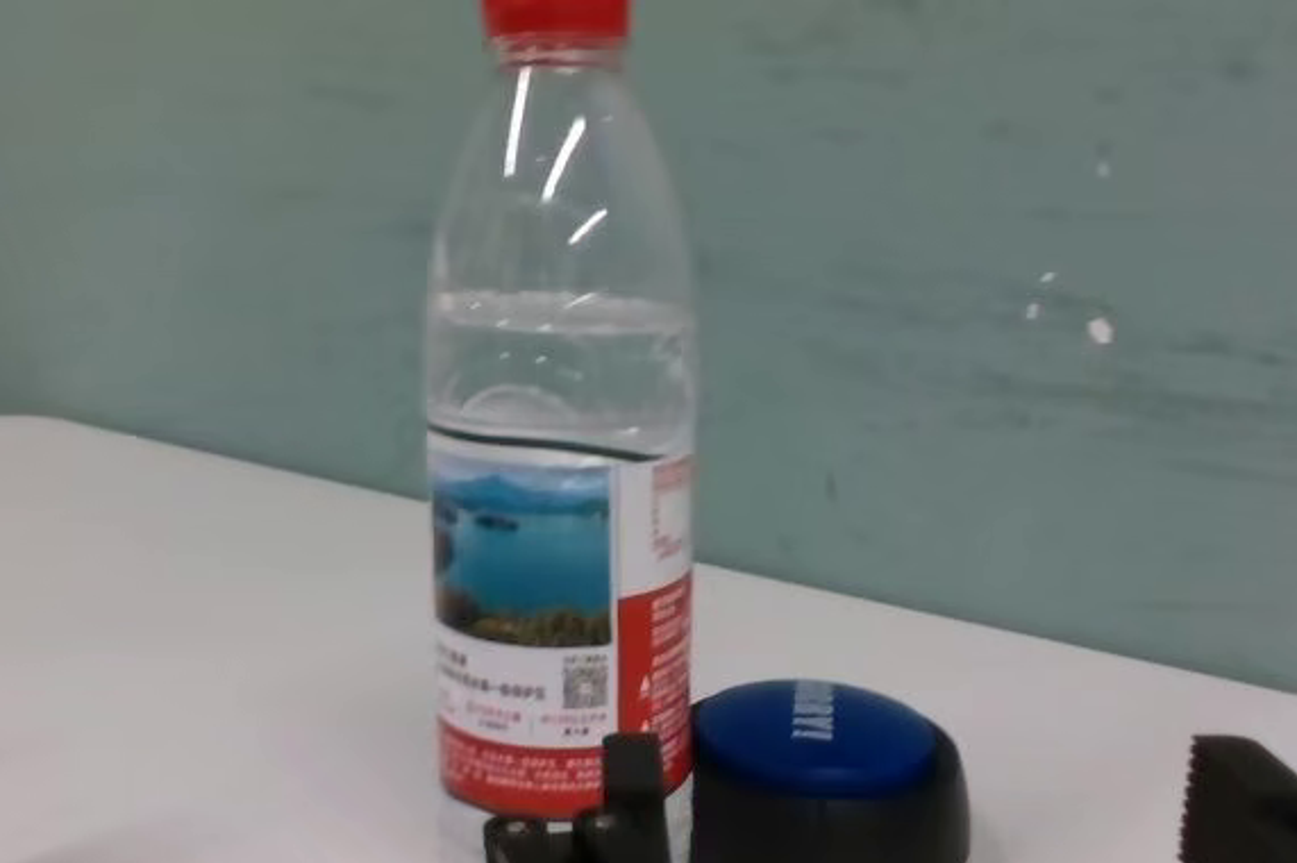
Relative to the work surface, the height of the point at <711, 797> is 2.5 cm.
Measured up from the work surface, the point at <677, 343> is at 14.4 cm.
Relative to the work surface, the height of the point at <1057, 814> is 0.0 cm.
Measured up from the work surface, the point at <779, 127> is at 19.3 cm.
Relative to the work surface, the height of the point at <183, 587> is 0.0 cm.
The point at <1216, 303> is 13.5 cm above the work surface.
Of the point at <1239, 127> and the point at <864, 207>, the point at <864, 207> is lower.
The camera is 18.5 cm above the work surface.
